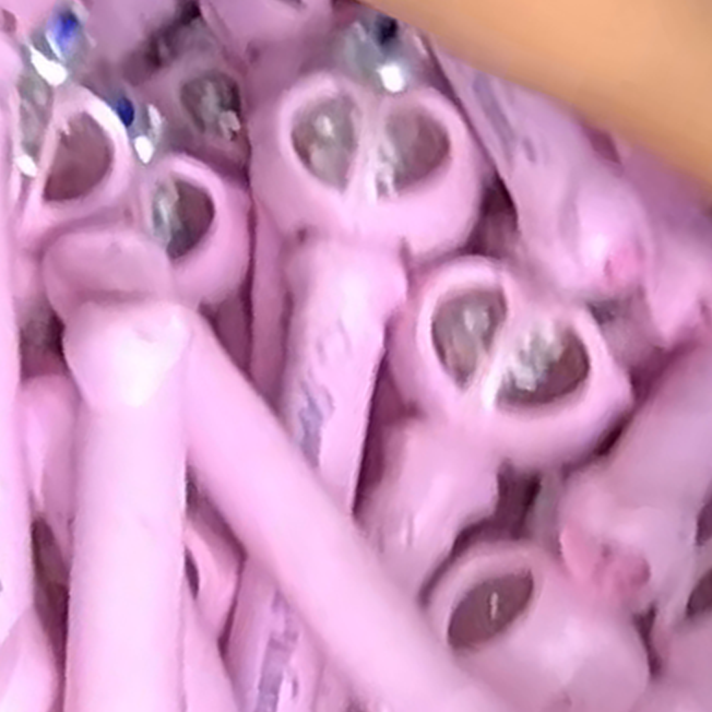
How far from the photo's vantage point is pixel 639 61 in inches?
16.12

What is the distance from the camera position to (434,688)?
1.559 ft

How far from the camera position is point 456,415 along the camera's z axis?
0.569m

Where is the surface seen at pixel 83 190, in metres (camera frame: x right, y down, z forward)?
(-0.115, -0.070, 0.576)

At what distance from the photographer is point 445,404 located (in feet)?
1.871

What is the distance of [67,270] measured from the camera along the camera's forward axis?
0.530 metres

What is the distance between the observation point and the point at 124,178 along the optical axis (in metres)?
0.584

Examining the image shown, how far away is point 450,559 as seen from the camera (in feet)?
1.882

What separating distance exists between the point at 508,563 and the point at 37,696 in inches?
8.05

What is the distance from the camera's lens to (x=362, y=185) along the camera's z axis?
1.871ft

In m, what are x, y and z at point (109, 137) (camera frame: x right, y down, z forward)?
(-0.104, -0.093, 0.575)

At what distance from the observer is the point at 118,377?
0.453 meters

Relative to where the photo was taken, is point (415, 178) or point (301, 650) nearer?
point (301, 650)

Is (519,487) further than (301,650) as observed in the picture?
Yes

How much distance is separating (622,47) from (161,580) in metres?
0.217

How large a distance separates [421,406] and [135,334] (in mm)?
155

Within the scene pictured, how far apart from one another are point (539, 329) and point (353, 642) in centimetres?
15.6

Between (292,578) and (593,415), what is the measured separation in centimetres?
14.6

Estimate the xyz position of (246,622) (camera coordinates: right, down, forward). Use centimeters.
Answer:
(-4.1, 9.9, 51.9)

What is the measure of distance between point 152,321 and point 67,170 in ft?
0.416
